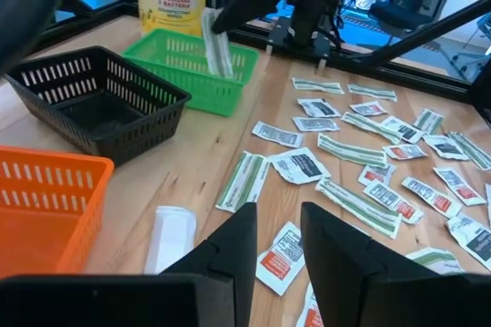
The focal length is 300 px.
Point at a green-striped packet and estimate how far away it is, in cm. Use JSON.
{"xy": [243, 190], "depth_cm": 29.6}
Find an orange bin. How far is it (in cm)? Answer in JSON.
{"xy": [32, 191], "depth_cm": 22.4}
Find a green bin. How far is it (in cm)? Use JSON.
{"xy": [167, 53], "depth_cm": 44.5}
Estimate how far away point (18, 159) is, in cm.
20.7
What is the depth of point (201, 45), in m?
0.44
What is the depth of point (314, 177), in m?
0.33
